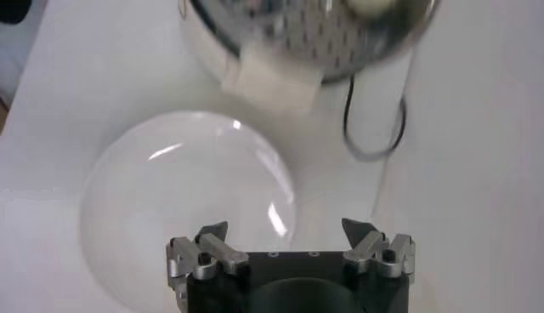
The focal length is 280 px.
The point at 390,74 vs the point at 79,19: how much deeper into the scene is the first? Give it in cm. 16.4
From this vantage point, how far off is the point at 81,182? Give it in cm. 38.3
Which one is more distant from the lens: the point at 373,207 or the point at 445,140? point at 373,207
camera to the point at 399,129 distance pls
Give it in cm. 53.8
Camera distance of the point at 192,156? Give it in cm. 42.4
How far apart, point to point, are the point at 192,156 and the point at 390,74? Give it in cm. 40.3
